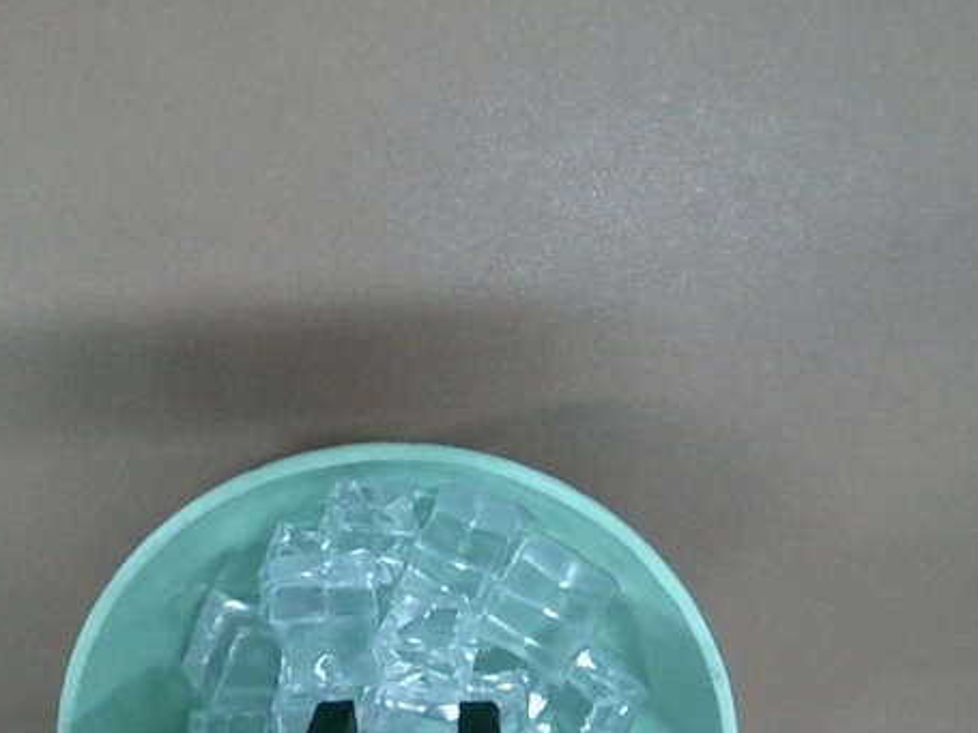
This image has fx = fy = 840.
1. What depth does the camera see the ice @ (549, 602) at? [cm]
It's about 19.0 centimeters away.
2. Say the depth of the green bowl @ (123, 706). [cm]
17.9 centimeters.
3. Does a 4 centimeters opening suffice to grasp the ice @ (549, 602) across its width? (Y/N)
Y
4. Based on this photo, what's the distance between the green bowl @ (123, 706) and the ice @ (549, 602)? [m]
Best guess: 0.096 meters.
